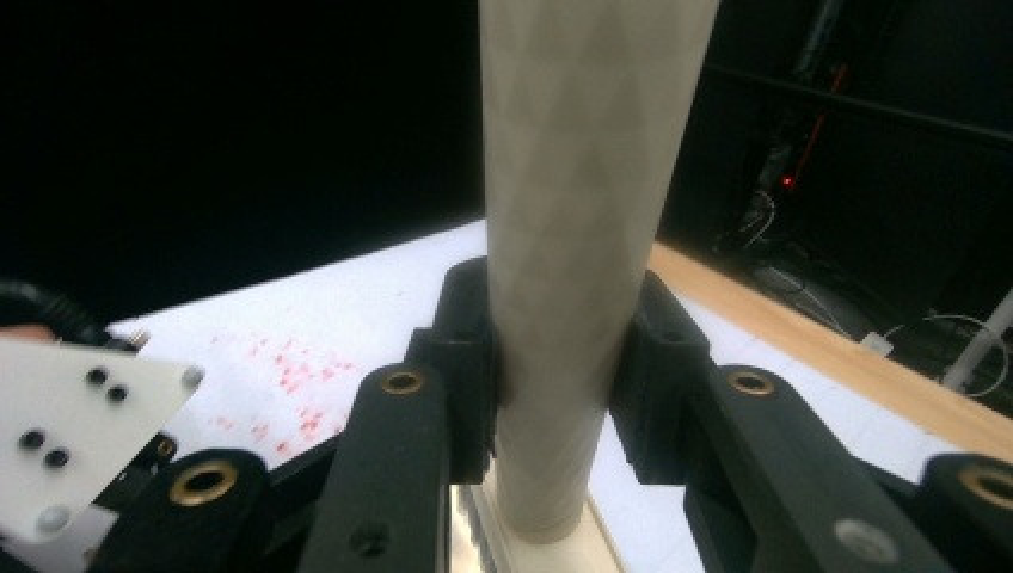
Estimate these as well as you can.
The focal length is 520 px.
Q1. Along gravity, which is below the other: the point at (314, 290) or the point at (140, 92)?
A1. point at (314, 290)

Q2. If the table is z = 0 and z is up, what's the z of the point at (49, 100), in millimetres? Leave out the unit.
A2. 99

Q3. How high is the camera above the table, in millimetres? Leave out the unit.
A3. 242

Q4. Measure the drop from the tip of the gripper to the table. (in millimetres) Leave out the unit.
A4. 176

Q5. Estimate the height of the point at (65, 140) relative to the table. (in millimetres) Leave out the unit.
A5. 64

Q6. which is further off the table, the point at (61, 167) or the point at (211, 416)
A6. point at (61, 167)

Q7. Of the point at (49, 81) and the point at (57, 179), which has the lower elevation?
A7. point at (57, 179)

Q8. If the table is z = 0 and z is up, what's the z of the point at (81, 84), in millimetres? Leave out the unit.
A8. 109

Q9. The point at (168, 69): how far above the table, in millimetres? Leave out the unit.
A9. 116

